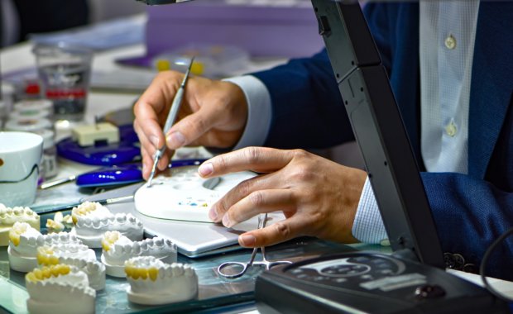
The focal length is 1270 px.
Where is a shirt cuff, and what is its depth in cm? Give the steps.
Position in the image: (254, 111)
Endpoints: (251, 75), (256, 145)
Span in the image = sqrt((256 - 251)^2 + (145 - 75)^2) = 70 px
Real span ≈ 8.7 cm
Distance = focal length * real span / span in the image = 1270 * 8.7 / 70 = 157.8 cm
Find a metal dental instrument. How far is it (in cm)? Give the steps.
Position in the image: (170, 120)
Endpoints: (146, 186), (193, 57)
Span in the image = sqrt((193 - 146)^2 + (186 - 57)^2) = 137 px
Real span ≈ 15.7 cm
Distance = focal length * real span / span in the image = 1270 * 15.7 / 137 = 145.5 cm
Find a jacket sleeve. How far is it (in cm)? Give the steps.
Position in the image: (305, 105)
Endpoints: (292, 59), (318, 148)
Span in the image = sqrt((318 - 292)^2 + (148 - 59)^2) = 93 px
Real span ≈ 11.9 cm
Distance = focal length * real span / span in the image = 1270 * 11.9 / 93 = 162.5 cm
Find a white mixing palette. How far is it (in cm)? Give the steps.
Position in the image: (184, 193)
Endpoints: (135, 204), (256, 174)
Span in the image = sqrt((256 - 135)^2 + (204 - 174)^2) = 125 px
Real span ≈ 12.8 cm
Distance = focal length * real span / span in the image = 1270 * 12.8 / 125 = 130.0 cm
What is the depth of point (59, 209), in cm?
130.4
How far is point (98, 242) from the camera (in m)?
1.203
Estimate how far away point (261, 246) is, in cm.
119.1
